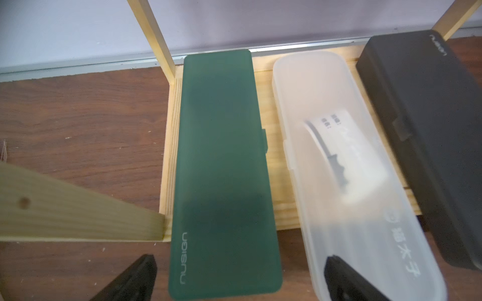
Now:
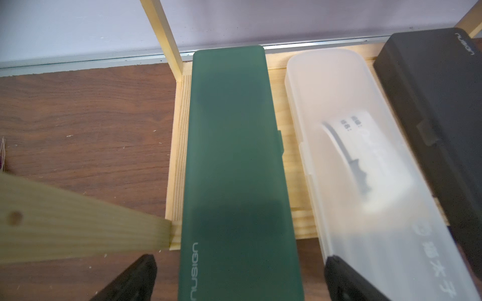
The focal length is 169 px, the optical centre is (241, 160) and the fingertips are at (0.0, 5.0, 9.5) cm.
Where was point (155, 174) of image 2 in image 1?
[150, 172]
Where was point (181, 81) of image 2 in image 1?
[174, 84]
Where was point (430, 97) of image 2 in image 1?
[404, 96]
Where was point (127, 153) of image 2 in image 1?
[123, 153]
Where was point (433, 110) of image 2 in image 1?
[406, 108]
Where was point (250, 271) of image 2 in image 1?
[234, 257]
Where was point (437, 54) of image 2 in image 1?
[411, 56]
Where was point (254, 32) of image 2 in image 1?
[245, 35]
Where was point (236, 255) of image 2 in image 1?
[222, 243]
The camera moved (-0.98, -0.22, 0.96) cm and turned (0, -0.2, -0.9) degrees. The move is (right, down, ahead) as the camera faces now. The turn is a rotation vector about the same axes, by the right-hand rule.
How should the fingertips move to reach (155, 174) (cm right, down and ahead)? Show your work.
Match in image 1: (150, 172)
Lens distortion: small
Without the rotation = (150, 172) rotated by (0, 0.2, 0.9) degrees = (151, 171)
Shift in x = 151 − 155 = -4 px, too small to triangulate
Depth by eye ≈ 17.2 cm
Right of the camera = (x − centre x) × depth ÷ focal length = (155 − 241) × 17.2 ÷ 169 = -8.8 cm
Down from the camera = (y − centre y) × depth ÷ focal length = (174 − 160) × 17.2 ÷ 169 = 1.4 cm
From the fingertips = (right, down, depth) − fingertips = (-8.8, 1.4, 17.2) − (0.0, 5.0, 9.5) = (-8.8, -3.6, 7.7) cm
Would the fingertips close on that exact spot? no
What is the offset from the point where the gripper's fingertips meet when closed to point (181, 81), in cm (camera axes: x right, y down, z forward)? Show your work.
Match in image 1: (174, 84)
Lens distortion: small
Without the rotation = (174, 84) rotated by (0, 0.2, 0.9) degrees = (176, 83)
Shift in x = 176 − 181 = -5 px, too small to triangulate
Depth by eye ≈ 19.0 cm
Right of the camera ≈ -6.7 cm
Down from the camera ≈ -8.3 cm
From the fingertips = (right, down, depth) − fingertips = (-6.7, -8.3, 19.0) − (0.0, 5.0, 9.5) = (-6.7, -13.3, 9.5) cm
Would the fingertips close on that exact spot? no
